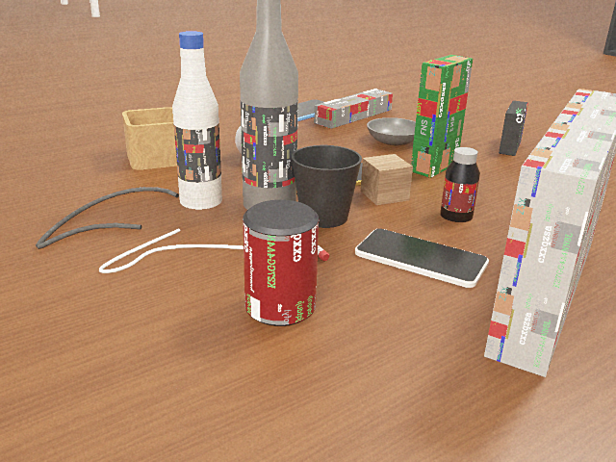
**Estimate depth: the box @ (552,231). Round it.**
Approximately 50 cm

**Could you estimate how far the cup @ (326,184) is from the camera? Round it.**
Approximately 78 cm

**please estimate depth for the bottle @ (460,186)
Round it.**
Approximately 82 cm

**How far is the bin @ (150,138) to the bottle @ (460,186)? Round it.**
Approximately 48 cm

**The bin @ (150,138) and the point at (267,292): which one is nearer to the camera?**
The point at (267,292)

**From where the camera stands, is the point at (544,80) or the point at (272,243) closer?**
The point at (272,243)

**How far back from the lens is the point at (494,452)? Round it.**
Approximately 48 cm

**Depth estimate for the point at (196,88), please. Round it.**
Approximately 79 cm

